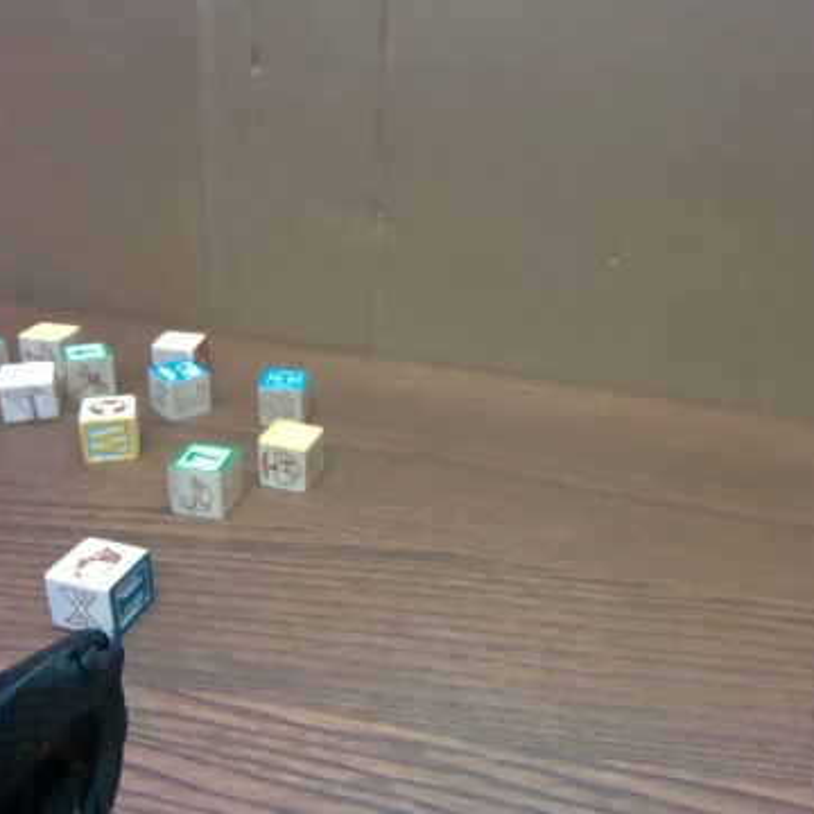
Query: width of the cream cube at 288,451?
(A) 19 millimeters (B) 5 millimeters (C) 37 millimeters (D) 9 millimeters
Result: (C) 37 millimeters
